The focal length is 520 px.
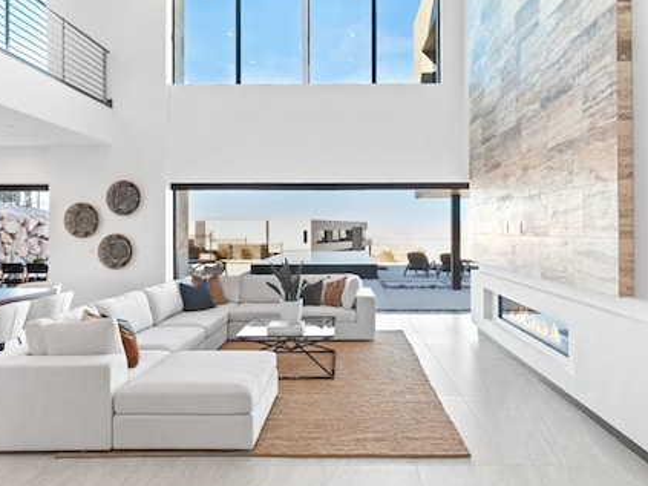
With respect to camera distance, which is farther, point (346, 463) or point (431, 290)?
point (431, 290)

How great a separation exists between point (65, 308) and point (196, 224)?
3.19 m

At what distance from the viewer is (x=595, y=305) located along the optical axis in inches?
143

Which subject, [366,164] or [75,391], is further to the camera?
[366,164]

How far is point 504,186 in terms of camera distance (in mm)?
5419

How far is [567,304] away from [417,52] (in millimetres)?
5322

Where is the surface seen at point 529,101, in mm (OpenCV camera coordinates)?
(1883, -1290, 4655)

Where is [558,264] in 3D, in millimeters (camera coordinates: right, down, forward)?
(1854, 169, 4014)

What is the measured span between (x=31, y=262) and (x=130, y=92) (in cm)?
336

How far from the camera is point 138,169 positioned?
26.0ft

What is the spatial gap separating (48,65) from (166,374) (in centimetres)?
625

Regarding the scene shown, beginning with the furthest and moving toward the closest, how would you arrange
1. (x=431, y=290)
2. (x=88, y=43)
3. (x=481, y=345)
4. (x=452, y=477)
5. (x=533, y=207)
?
(x=431, y=290)
(x=88, y=43)
(x=481, y=345)
(x=533, y=207)
(x=452, y=477)

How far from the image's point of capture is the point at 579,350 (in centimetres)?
384

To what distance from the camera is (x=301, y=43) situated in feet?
26.4

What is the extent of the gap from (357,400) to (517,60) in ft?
11.7

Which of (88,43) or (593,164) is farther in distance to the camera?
(88,43)

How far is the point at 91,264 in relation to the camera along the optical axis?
7941 millimetres

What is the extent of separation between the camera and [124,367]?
351cm

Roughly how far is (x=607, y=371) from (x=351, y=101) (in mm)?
5591

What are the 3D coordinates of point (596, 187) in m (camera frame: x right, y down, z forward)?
(1.85, -0.37, 3.42)

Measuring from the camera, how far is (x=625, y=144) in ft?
10.3

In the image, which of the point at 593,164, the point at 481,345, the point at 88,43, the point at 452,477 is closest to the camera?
the point at 452,477

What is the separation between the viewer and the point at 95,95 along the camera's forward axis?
7.66 meters
